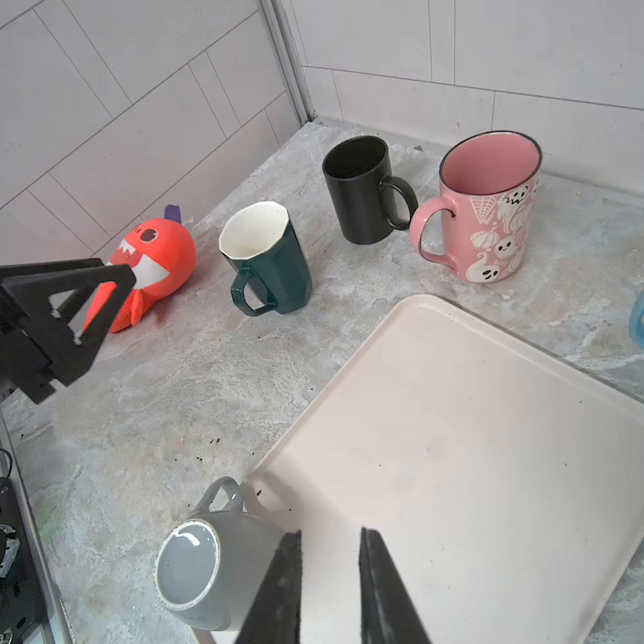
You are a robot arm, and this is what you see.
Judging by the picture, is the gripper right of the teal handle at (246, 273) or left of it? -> right
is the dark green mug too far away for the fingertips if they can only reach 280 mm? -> yes
